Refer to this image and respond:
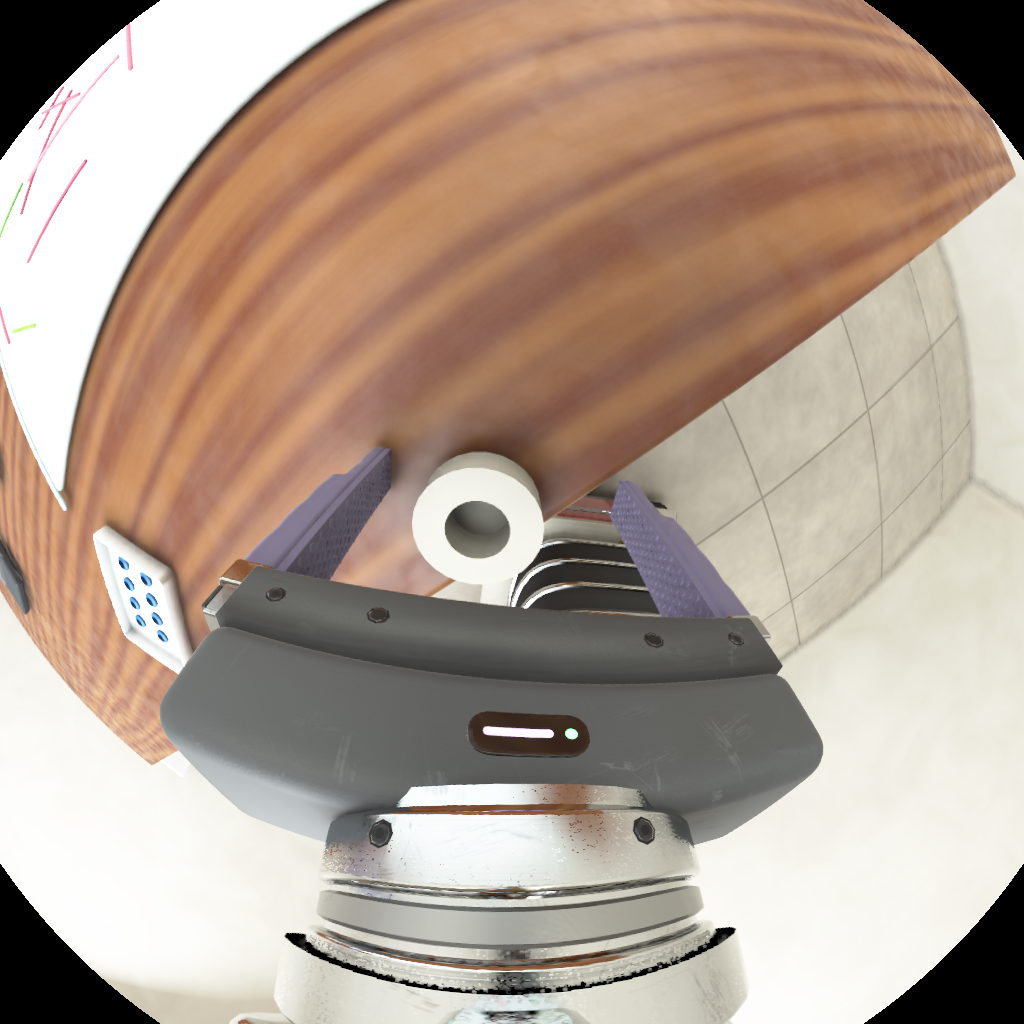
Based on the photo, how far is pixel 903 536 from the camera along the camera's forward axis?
1.143 meters

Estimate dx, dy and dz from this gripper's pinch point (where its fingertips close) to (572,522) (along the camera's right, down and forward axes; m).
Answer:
(0.143, 0.040, 0.643)

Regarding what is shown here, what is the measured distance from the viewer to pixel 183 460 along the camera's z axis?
19.6 cm

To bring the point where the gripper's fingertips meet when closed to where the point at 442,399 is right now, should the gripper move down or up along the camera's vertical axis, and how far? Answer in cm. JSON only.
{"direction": "up", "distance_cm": 4.2}

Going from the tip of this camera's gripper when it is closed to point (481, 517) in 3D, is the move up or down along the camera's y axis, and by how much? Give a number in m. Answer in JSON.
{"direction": "down", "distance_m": 0.019}

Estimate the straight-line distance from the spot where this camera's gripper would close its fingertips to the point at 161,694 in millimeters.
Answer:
646

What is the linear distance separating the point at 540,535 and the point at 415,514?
2.55 inches

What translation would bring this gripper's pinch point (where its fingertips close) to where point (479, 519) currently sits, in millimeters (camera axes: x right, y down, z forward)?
(-15, 21, 9)

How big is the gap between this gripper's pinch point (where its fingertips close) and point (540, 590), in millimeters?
510

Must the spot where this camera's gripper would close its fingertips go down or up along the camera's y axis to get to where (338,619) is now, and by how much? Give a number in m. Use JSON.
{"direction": "down", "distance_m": 0.037}

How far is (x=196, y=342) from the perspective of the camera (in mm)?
161

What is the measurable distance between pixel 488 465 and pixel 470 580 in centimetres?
6.6

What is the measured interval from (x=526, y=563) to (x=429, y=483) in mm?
66

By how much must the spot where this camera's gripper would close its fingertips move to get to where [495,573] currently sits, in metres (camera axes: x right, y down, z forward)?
(-0.005, 0.050, -0.006)

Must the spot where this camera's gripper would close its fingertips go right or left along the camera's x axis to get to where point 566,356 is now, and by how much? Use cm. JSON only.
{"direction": "right", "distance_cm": 3.2}

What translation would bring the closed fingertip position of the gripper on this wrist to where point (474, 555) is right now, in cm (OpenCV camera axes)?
(-1.6, 4.0, -0.8)

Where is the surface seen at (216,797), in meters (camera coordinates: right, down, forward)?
(-1.714, 1.656, 1.220)

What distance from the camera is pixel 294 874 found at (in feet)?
4.005

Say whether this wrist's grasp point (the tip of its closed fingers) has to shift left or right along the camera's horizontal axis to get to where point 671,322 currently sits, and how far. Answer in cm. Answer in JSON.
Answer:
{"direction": "right", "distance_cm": 8.7}

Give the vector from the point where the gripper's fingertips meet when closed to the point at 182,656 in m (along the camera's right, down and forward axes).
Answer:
(-0.343, 0.168, 0.057)
